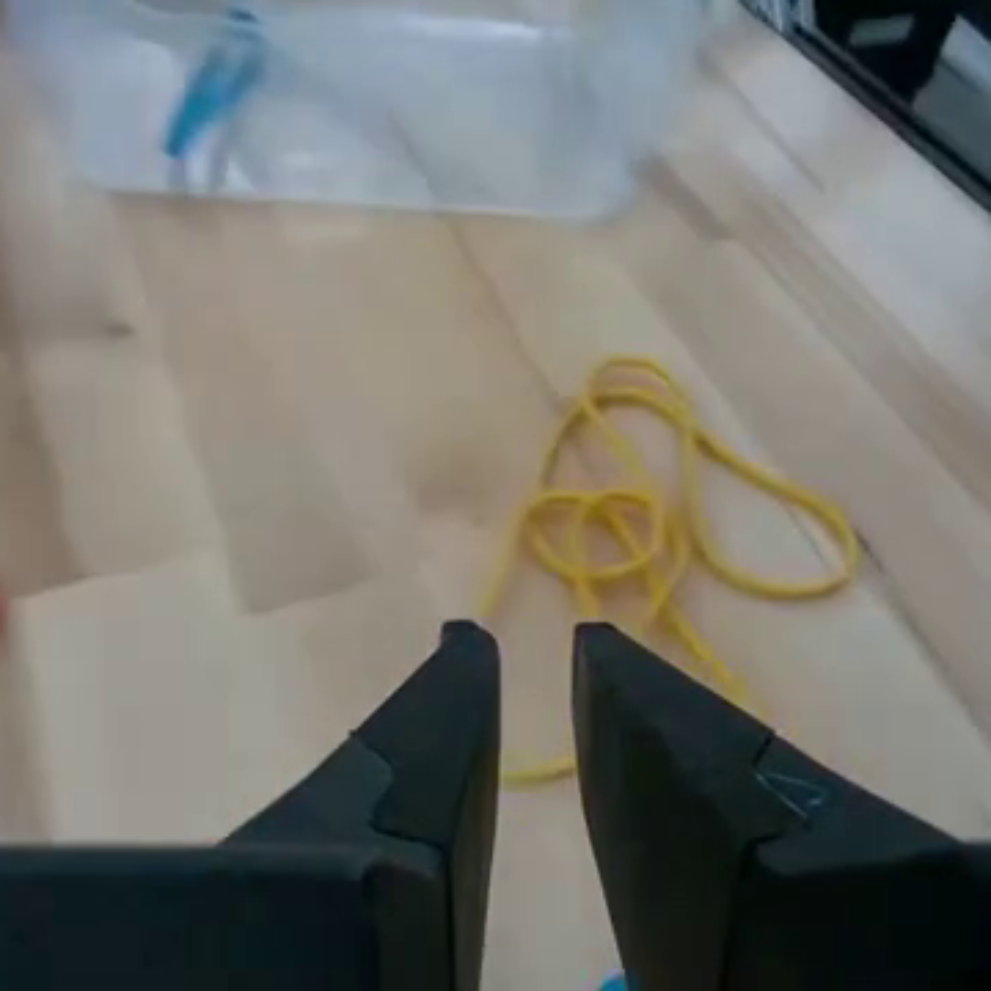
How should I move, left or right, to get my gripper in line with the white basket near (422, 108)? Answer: Should be left.
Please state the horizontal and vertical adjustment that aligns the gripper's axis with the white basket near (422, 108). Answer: Shift 2.3cm to the left and 7.9cm up.
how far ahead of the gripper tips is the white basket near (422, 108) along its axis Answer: Roughly 23.7cm ahead of the tips.
